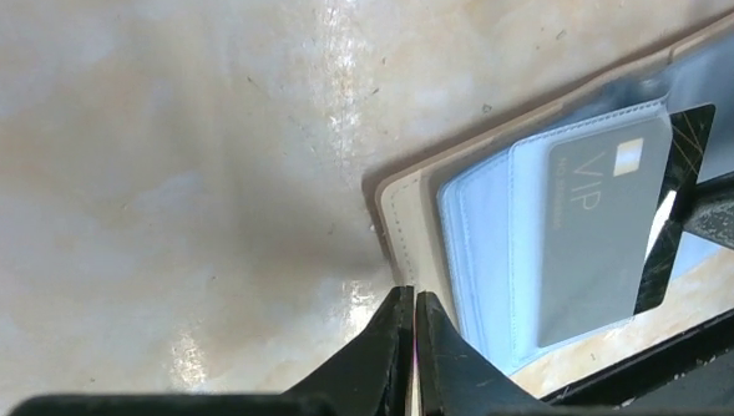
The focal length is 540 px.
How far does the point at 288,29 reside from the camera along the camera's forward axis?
0.115 metres

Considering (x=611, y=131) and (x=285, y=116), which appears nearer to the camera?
(x=285, y=116)

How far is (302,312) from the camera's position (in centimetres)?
14.8

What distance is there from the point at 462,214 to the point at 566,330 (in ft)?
0.247

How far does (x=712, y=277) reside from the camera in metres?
0.240

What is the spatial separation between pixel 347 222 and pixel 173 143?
0.153 feet

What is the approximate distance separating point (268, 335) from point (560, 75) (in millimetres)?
108

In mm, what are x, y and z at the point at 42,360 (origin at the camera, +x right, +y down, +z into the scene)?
(-72, 34, 124)

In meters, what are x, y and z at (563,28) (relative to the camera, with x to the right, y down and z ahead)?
(0.053, -0.048, 0.143)

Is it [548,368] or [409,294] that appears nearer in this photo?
[409,294]

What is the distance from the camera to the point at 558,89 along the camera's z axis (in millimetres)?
152

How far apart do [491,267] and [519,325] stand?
3.2cm

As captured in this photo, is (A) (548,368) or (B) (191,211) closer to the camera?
(B) (191,211)

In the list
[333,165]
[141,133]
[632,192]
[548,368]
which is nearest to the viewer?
[141,133]

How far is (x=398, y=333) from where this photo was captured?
0.106 metres

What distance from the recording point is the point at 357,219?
0.467ft

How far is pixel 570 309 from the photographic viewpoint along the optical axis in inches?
7.12

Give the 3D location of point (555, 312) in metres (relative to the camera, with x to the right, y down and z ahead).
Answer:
(0.065, 0.036, 0.179)

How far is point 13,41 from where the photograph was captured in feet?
0.319

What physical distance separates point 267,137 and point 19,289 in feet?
0.196

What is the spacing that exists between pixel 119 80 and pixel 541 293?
0.133m

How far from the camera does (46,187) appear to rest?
0.358 feet

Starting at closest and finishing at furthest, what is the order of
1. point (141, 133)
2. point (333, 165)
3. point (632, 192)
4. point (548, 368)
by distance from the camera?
1. point (141, 133)
2. point (333, 165)
3. point (632, 192)
4. point (548, 368)
